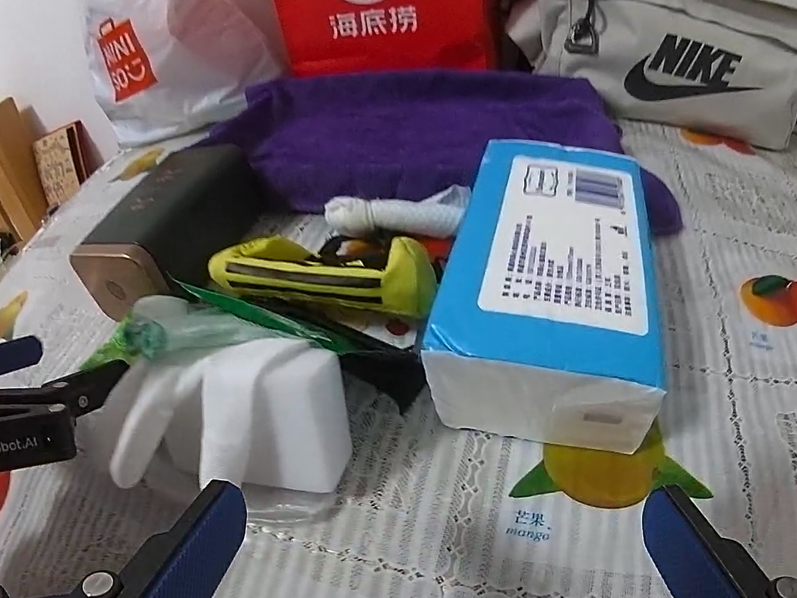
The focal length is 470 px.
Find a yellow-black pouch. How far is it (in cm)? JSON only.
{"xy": [390, 278], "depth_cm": 19.4}
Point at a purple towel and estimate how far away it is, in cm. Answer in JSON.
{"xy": [387, 134], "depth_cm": 38.7}
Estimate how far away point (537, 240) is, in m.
0.19
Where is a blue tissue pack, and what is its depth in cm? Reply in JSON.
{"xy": [542, 343], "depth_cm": 16.0}
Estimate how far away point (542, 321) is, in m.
0.17
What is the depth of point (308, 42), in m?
0.42
